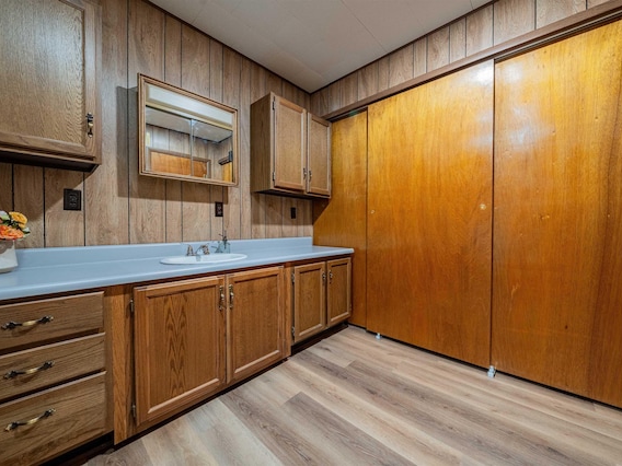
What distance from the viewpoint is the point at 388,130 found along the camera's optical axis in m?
2.17

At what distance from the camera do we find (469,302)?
1.80m

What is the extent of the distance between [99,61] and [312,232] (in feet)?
6.90

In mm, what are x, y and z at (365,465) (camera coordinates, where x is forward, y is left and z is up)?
(1089, -229, -982)

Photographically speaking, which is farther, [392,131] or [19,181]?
[392,131]

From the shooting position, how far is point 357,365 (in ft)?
6.10

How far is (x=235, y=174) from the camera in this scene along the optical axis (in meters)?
2.02

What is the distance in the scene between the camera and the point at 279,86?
2537 mm

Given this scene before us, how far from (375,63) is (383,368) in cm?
251

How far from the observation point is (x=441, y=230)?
1910mm

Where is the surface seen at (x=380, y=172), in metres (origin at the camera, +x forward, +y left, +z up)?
(2.24, -0.60, 0.53)

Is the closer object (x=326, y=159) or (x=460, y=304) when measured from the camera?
(x=460, y=304)

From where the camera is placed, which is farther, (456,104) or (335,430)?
(456,104)

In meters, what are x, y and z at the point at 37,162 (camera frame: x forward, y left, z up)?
(1.32, 1.39, 0.36)

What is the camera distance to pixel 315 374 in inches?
69.0

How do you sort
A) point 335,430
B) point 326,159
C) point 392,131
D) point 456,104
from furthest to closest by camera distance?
point 326,159, point 392,131, point 456,104, point 335,430

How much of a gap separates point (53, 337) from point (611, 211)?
2643mm

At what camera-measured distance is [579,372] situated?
1452mm

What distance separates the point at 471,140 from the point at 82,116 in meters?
2.27

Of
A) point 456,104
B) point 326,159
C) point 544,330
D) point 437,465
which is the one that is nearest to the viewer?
point 437,465

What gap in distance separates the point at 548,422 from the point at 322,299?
1.47m

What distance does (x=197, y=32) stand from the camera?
193cm

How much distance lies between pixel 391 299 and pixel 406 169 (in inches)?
43.0
